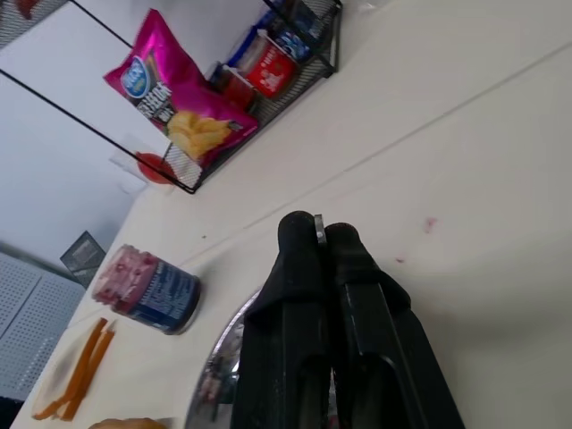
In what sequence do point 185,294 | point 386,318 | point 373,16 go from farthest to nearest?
point 373,16 → point 185,294 → point 386,318

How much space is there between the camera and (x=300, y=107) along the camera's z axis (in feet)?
1.300

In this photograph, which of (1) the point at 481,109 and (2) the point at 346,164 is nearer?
(1) the point at 481,109

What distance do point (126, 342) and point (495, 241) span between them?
0.420 meters

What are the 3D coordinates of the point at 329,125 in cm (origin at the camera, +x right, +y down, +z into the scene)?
(4.3, -8.1, 31.7)

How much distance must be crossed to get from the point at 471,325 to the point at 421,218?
6.2 centimetres

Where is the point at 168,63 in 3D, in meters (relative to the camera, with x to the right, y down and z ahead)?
(-0.142, -0.190, 0.435)

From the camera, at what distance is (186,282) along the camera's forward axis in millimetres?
317

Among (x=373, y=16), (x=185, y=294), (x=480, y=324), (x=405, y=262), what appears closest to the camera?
(x=480, y=324)

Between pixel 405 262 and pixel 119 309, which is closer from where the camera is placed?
pixel 405 262

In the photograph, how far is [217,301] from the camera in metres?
0.298

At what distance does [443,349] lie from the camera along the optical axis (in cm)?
12.9

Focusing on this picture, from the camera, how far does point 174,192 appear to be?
0.646m

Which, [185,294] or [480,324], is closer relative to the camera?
[480,324]

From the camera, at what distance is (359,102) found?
0.976 feet

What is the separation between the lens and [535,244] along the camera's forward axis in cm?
12.6

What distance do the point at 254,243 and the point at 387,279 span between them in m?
0.239

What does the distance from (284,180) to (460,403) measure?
0.787ft

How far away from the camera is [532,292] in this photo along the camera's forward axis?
0.387ft

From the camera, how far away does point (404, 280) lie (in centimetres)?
16.1

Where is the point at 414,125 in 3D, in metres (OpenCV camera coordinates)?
(0.084, -0.057, 0.224)

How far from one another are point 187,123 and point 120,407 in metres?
0.336

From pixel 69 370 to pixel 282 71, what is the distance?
47.9 centimetres
